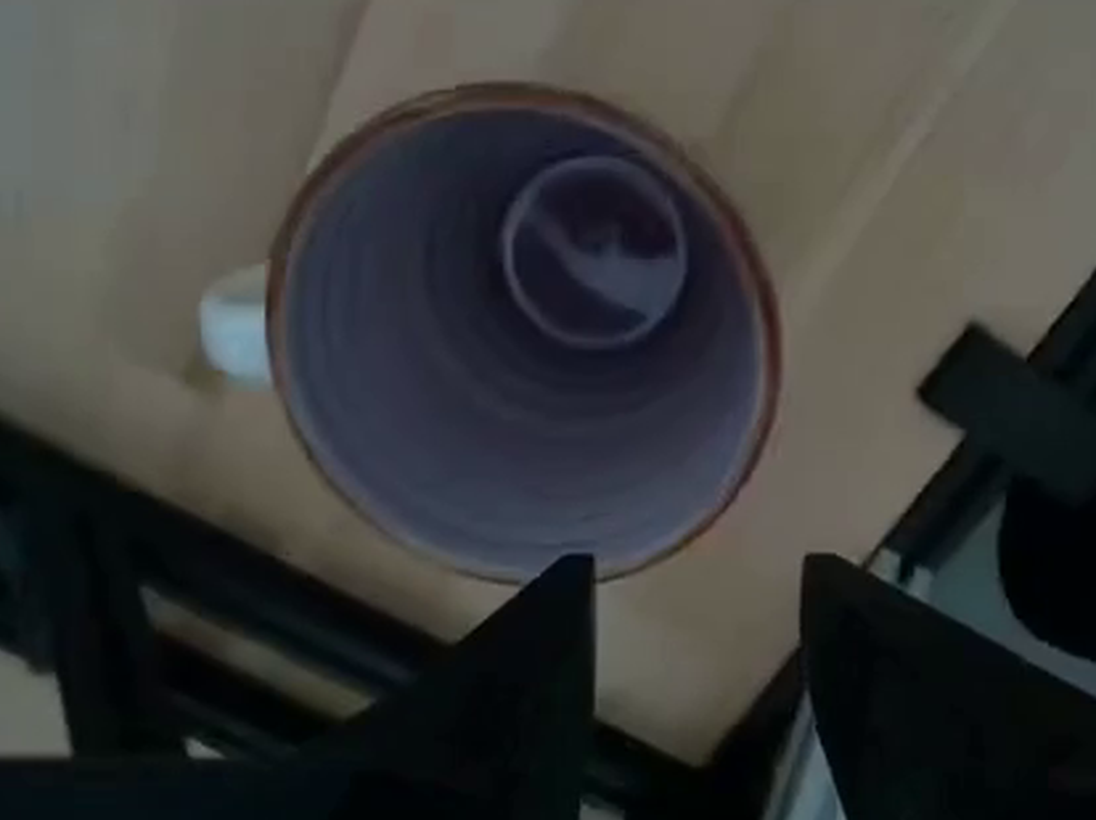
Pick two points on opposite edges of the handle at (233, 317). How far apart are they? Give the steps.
Actual size ≈ 3.1 cm
Edges: (231, 272), (236, 378)
Size in pixels = √((236 − 231)² + (378 − 272)²) = 106 px
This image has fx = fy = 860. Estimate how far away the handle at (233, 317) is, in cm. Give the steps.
Distance = focal length × actual size ÷ size in pixels = 860 × 3.1 ÷ 106 = 25.2 cm
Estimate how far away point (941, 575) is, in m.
0.262
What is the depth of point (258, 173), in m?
0.228
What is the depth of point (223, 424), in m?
0.258
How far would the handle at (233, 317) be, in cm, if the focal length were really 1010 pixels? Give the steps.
Distance = focal length × actual size ÷ size in pixels = 1010 × 3.1 ÷ 106 = 29.5 cm
